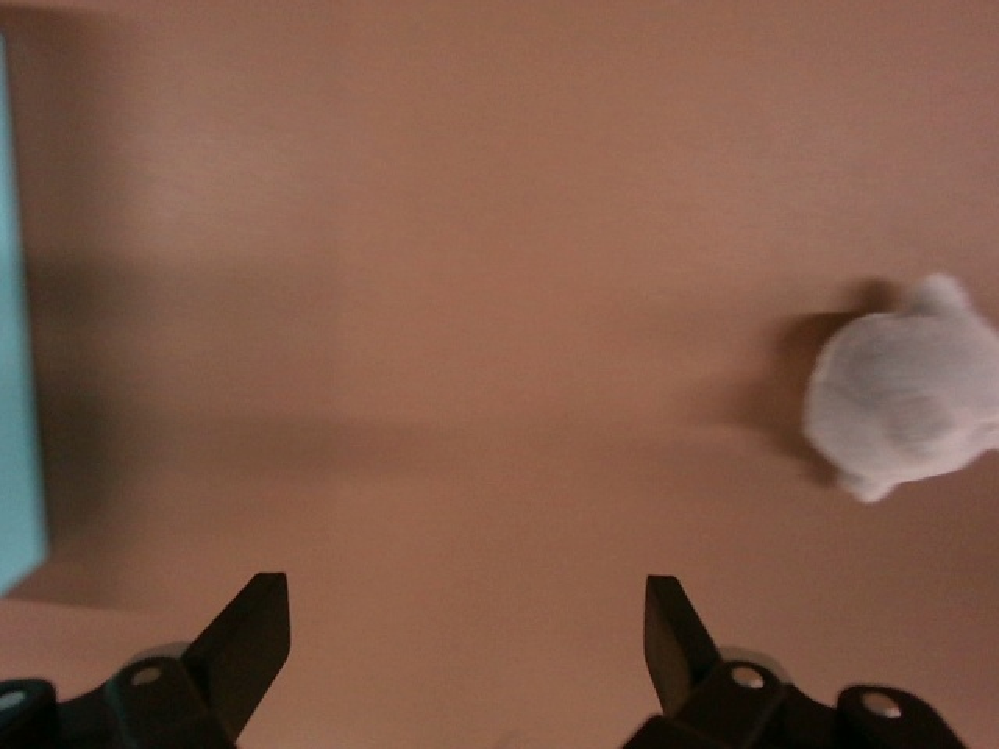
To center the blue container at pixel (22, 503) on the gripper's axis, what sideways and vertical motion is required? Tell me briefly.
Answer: You'd move 25.8 cm left and 2.0 cm down.
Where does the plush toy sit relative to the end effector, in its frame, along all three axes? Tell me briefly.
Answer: Looks like 18.8 cm right, 4.9 cm up and 10.9 cm forward.
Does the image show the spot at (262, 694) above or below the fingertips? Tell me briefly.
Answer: In the image, the spot at (262, 694) is below the fingertips.
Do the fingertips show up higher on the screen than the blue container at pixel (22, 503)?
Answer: No.
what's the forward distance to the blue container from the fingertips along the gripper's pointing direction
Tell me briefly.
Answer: 16.7 cm along the approach axis.
